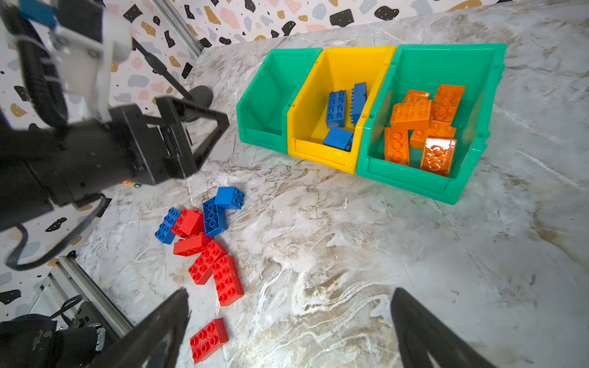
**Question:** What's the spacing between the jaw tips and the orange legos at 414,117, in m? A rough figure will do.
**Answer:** 0.29 metres.

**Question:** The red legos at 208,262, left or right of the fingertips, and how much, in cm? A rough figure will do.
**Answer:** Left by 14 centimetres.

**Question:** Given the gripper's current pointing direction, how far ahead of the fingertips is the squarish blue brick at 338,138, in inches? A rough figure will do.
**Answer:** 10 inches.

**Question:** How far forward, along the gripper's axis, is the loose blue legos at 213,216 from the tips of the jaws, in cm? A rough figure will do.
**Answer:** 26 centimetres.

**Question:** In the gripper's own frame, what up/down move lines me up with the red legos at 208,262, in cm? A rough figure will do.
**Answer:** Down by 18 centimetres.

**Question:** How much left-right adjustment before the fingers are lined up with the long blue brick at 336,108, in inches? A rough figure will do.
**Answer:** Right by 3 inches.

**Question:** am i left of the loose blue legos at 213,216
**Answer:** No.

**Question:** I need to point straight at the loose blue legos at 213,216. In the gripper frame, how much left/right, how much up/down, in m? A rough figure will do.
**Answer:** Left by 0.15 metres, down by 0.14 metres.

